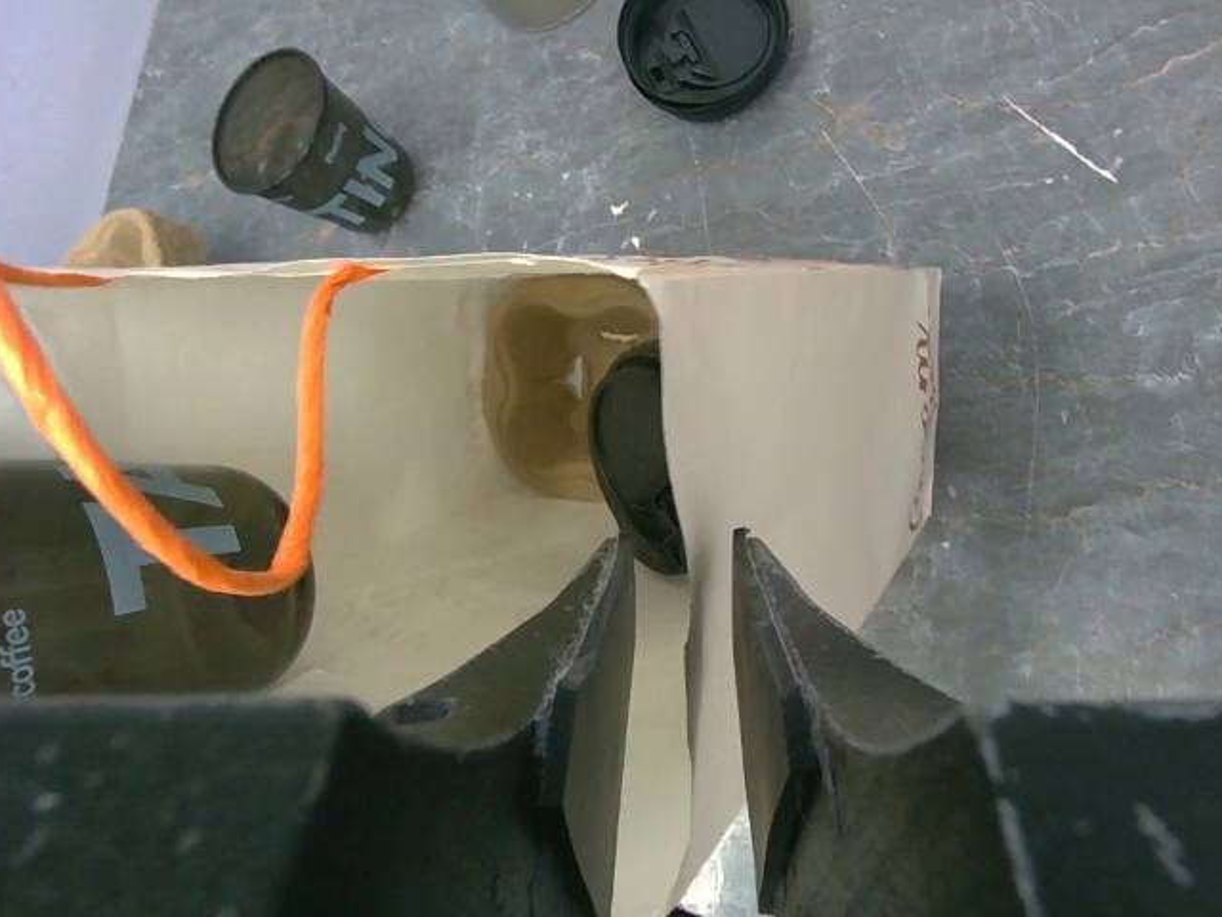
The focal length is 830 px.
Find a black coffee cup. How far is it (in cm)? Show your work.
Location: (304, 153)
Edge pixels: (267, 199), (358, 106)
Span in the image = sqrt((358 - 267)^2 + (199 - 106)^2) = 130 px
True span ≈ 7.4 cm
Depth = focal length * true span / span in the image = 830 * 7.4 / 130 = 47.2 cm
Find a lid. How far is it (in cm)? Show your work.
Location: (703, 46)
Edge pixels: (623, 60), (783, 60)
Span in the image = 783 - 623 = 160 px
True span ≈ 9.0 cm
Depth = focal length * true span / span in the image = 830 * 9.0 / 160 = 46.7 cm
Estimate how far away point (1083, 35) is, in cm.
38.6
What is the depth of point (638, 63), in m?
0.458
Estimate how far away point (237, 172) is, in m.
0.473
